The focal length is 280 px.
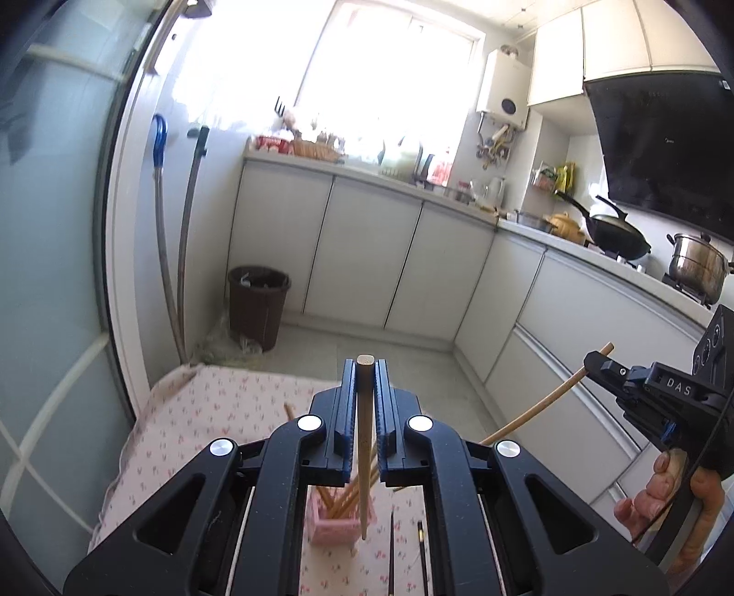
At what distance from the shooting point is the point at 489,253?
4.236 feet

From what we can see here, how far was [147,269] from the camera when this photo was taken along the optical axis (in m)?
0.513

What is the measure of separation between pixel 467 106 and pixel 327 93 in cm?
92.7

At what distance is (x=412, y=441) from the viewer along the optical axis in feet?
0.238

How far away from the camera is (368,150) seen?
1585 millimetres

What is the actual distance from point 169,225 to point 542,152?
1.901 m

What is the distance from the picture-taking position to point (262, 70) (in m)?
0.780

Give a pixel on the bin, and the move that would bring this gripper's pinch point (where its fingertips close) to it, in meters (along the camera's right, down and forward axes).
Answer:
(258, 304), offset (-0.392, -0.015, 0.846)

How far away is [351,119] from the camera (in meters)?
1.557

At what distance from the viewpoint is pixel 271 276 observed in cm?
116.9

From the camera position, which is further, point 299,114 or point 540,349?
point 299,114

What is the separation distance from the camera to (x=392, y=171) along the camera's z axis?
151.6 cm

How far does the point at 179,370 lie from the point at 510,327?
114.2cm

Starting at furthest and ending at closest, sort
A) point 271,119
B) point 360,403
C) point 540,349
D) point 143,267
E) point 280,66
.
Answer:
point 271,119 → point 280,66 → point 540,349 → point 143,267 → point 360,403

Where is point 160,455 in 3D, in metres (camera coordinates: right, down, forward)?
(-0.344, 0.260, 0.322)

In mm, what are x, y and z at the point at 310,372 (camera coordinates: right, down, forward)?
(-225, 290, 1082)

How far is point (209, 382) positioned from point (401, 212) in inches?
39.04

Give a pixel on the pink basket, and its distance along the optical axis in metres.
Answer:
(331,521), 0.255 metres

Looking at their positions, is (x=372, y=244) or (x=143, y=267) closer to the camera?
(x=143, y=267)
